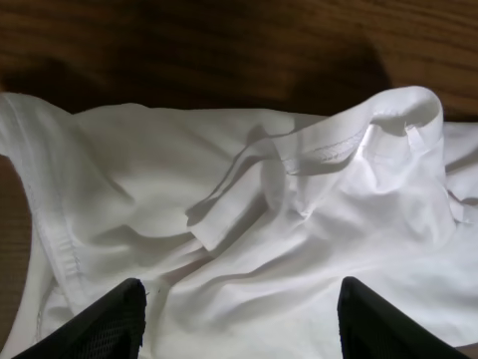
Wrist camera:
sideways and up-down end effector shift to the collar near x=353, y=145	2.6 in to the right; 0.4 in up
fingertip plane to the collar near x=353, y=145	3.9 in
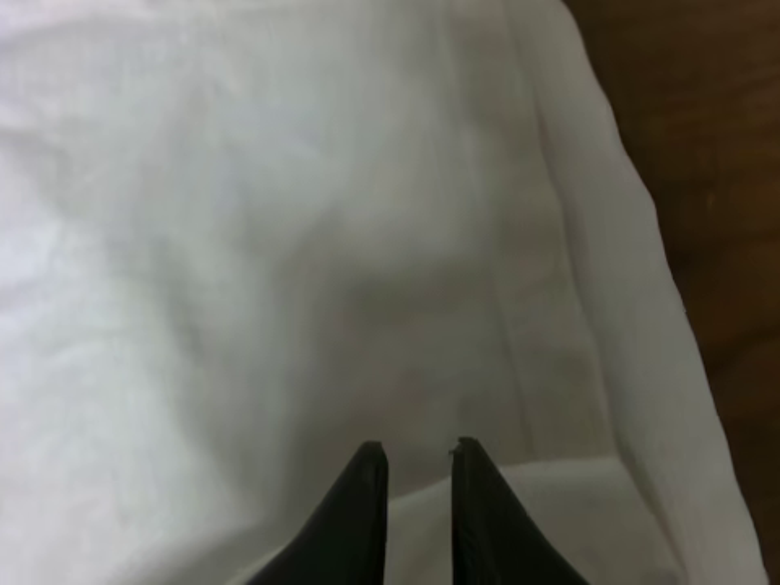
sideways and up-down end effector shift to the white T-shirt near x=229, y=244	1.9 in to the left; 1.0 in up
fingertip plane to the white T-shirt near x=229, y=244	2.2 in
